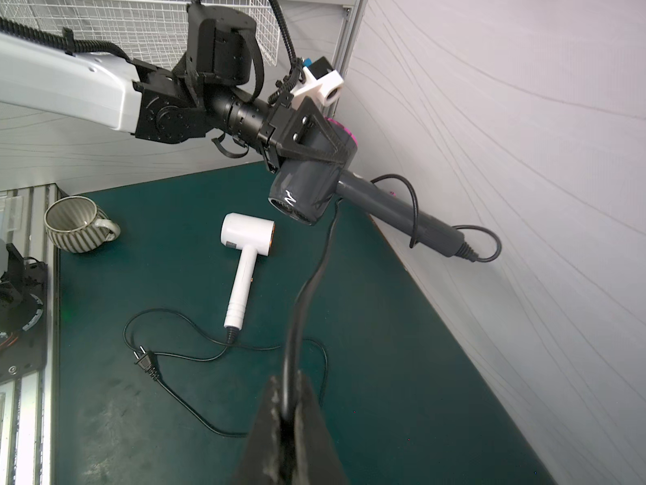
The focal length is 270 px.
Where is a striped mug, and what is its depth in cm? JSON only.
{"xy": [74, 225], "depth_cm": 56.4}
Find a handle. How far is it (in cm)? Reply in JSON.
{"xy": [385, 201], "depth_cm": 31.1}
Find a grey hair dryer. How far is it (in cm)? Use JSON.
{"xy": [305, 187], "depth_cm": 29.1}
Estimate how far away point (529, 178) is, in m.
0.438
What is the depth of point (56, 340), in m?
0.484
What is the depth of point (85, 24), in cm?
46.6
